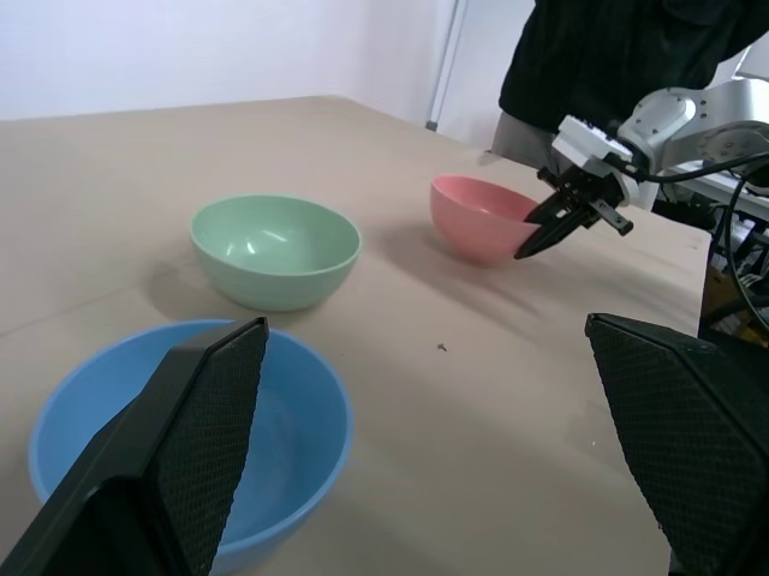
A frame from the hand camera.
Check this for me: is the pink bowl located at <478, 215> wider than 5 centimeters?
yes
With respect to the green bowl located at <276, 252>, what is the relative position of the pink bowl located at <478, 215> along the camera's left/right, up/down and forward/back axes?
right by 18.2 centimeters; up by 3.7 centimeters; forward by 2.8 centimeters
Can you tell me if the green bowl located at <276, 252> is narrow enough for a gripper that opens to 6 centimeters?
no
